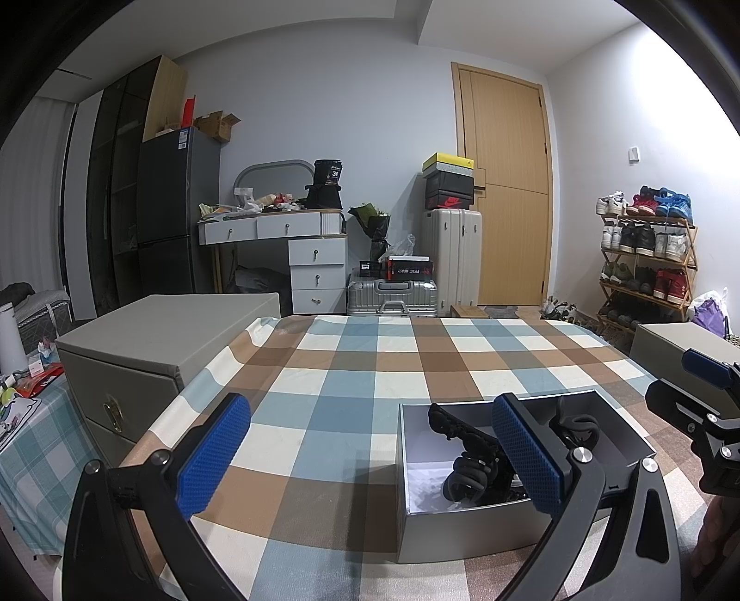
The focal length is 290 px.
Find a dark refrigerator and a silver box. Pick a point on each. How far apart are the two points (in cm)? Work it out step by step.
Dark refrigerator: pixel (178, 163), depth: about 135.2 cm
Silver box: pixel (368, 297), depth: about 147.0 cm
Difference across the image: about 154.3 cm
Depth difference = 147.0 - 135.2 = 11.8 cm
Straight-line distance = sqrt(difference across the image^2 + depth difference^2) = sqrt(154.3^2 + 11.8^2) = 154.8 cm
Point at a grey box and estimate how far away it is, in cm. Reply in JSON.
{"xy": [438, 529], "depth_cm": 11.1}
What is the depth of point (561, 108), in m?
1.57
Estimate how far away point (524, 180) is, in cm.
193.6
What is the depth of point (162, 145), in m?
1.29
